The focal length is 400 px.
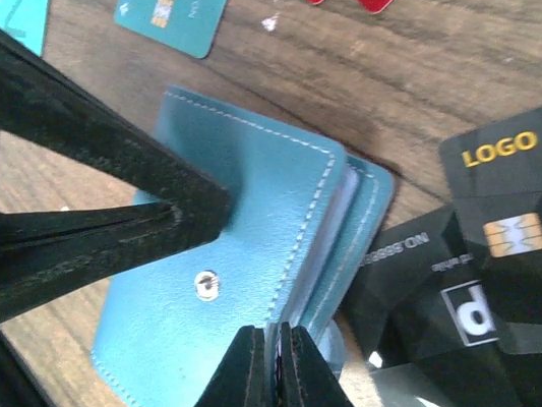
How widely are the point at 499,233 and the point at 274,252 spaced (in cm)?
5.6

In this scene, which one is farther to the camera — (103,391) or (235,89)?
(103,391)

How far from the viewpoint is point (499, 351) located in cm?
9.7

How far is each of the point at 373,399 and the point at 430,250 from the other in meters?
0.046

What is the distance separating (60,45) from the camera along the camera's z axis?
181mm

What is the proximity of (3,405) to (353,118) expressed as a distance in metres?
0.251

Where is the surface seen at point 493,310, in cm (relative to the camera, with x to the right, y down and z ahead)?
(5.5, 2.6, 9.7)

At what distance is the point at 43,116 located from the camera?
0.236 ft

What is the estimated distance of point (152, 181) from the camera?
0.092 m

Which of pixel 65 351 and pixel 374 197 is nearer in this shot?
pixel 374 197

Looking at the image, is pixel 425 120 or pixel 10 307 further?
pixel 425 120

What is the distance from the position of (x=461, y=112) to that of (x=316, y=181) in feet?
0.131

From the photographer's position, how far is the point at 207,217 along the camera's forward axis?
107 mm

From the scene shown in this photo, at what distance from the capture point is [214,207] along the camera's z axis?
10.7cm

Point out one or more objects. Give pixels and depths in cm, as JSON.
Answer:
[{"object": "card holder", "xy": [278, 217], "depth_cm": 10.6}]

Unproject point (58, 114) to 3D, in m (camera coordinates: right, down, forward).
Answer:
(-0.040, -0.017, 0.073)

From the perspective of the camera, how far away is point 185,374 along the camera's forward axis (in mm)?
119

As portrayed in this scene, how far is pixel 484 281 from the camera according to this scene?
98mm
